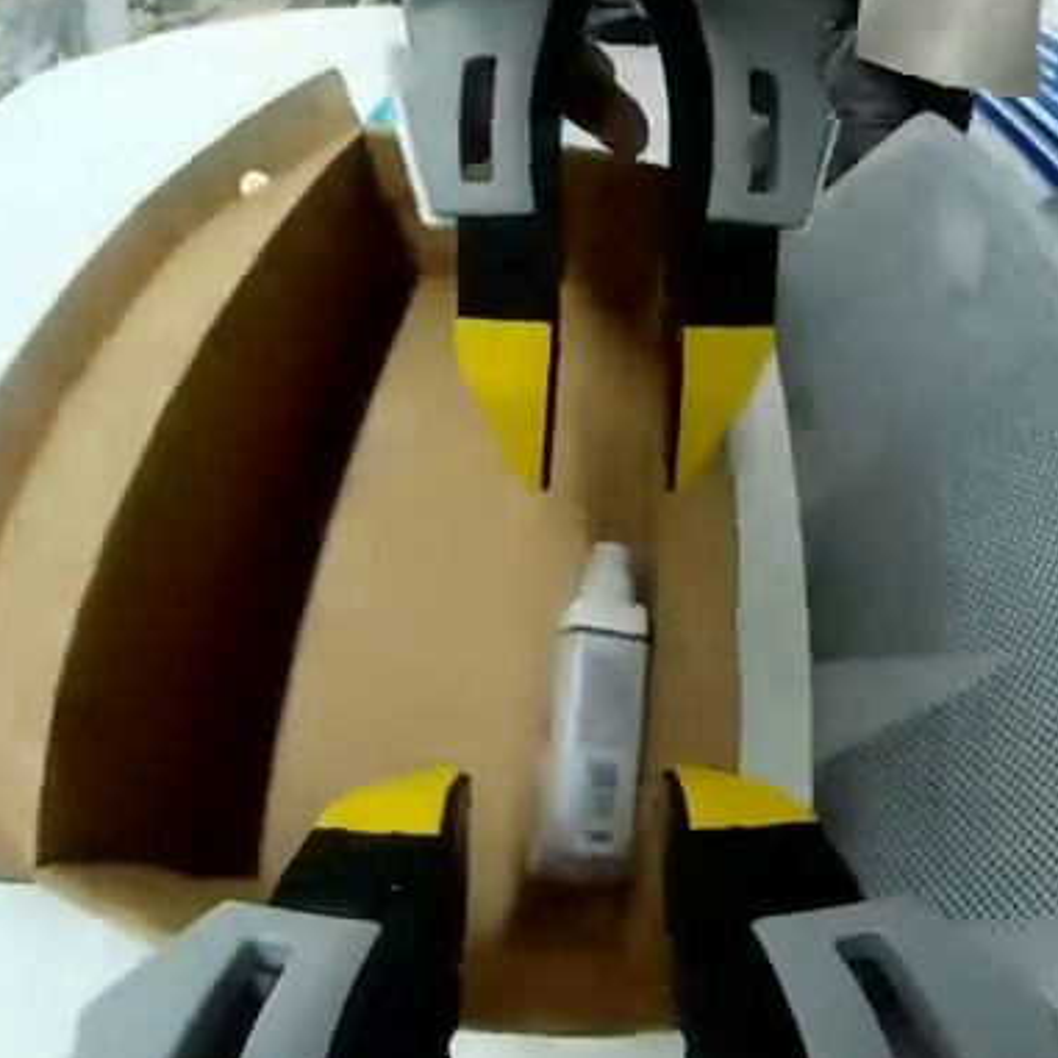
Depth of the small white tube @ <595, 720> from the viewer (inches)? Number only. 6.6
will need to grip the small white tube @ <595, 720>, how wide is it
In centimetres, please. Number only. 2.7
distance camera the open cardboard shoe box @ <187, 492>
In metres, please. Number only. 0.145
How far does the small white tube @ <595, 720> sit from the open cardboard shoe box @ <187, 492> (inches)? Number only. 5.5
